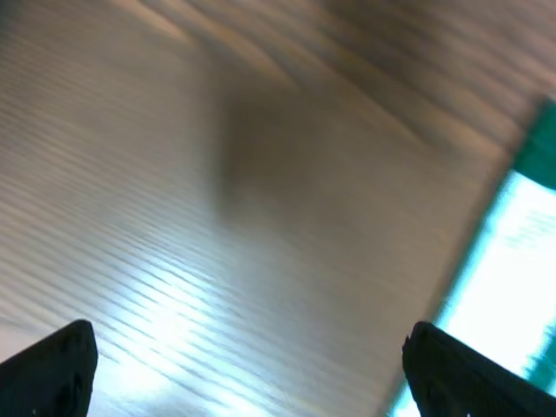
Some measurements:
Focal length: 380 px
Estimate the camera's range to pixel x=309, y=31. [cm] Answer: Estimated at 20.4 cm.
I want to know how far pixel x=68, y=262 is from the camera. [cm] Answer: It's 20.1 cm away.
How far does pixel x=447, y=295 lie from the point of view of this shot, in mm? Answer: About 218 mm.
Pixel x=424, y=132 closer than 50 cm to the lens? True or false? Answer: true
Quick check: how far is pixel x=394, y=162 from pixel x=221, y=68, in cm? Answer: My estimate is 10.7 cm.
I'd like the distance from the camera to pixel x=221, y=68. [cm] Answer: Estimated at 20.1 cm.
